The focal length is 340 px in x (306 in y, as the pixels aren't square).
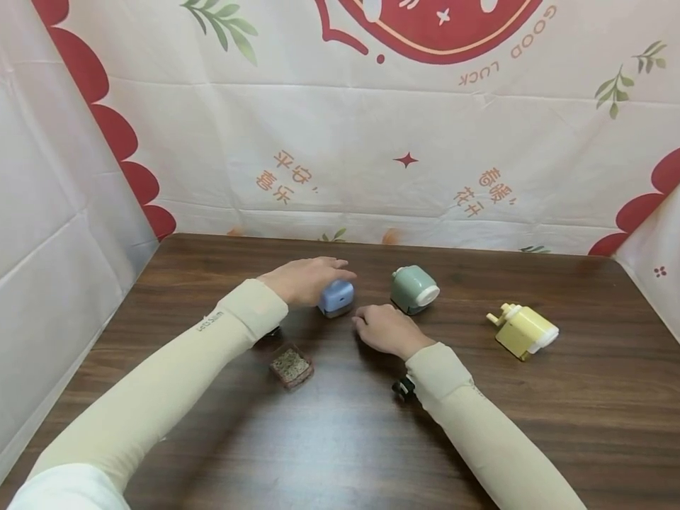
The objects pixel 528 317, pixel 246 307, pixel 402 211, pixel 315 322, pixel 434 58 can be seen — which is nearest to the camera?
pixel 246 307

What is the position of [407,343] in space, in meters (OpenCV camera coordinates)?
(0.088, 0.129, 0.439)

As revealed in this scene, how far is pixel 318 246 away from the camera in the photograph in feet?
2.414

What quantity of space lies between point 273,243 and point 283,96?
13.14 inches

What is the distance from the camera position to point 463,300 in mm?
636

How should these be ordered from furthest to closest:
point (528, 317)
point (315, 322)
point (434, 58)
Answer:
point (315, 322)
point (528, 317)
point (434, 58)

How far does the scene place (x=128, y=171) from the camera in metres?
0.626

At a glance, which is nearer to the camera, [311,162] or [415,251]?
[311,162]

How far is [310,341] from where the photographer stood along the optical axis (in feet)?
1.883

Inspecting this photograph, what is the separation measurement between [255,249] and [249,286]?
330 mm

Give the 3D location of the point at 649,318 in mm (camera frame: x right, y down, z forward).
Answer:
(578, 132, 612)

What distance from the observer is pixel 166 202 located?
0.687m

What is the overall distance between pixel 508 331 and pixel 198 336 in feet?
1.510

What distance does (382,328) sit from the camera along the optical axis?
47.3cm

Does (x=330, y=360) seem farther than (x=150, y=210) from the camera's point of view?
No

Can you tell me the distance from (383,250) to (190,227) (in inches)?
16.59

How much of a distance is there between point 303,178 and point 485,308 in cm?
43.5

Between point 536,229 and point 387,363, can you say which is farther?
point 536,229

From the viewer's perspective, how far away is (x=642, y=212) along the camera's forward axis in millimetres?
640

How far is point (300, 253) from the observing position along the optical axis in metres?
0.727

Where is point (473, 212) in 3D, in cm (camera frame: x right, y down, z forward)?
(26.9, -9.6, 66.9)

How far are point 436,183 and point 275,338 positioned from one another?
42.9 cm

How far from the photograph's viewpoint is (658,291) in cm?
62.1
